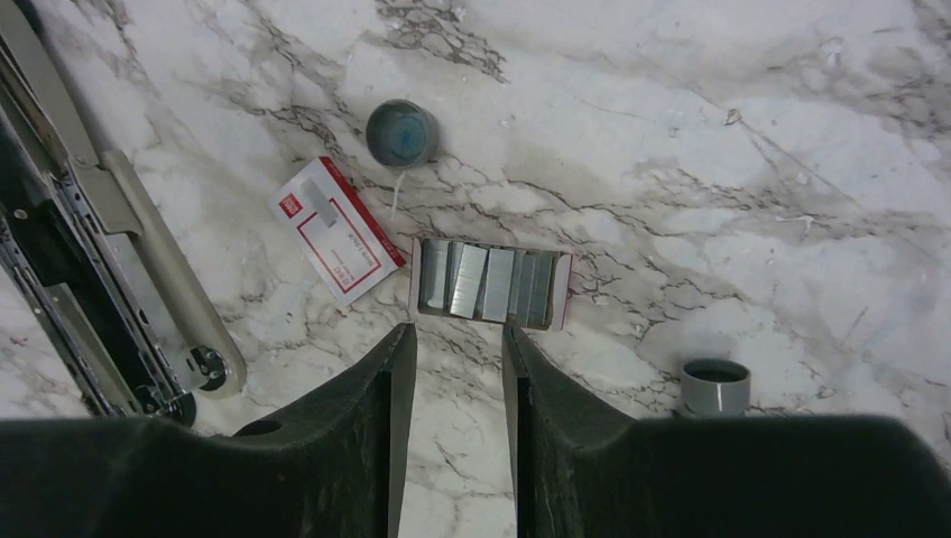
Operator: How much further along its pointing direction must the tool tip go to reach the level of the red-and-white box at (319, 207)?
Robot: 4.0 in
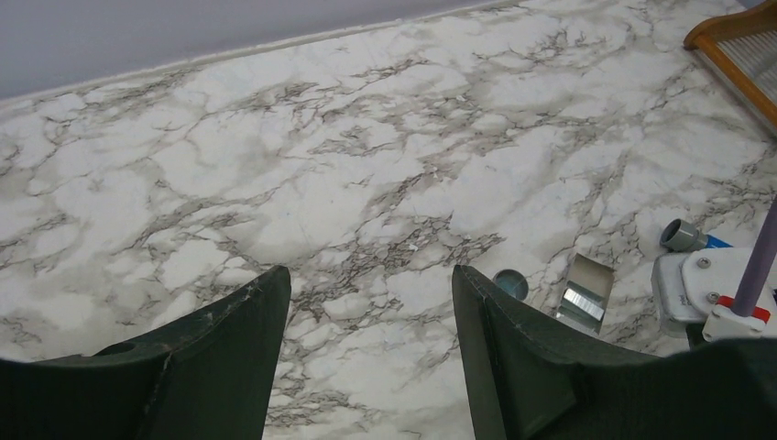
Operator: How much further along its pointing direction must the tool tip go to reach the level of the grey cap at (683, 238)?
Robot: 5.9 in
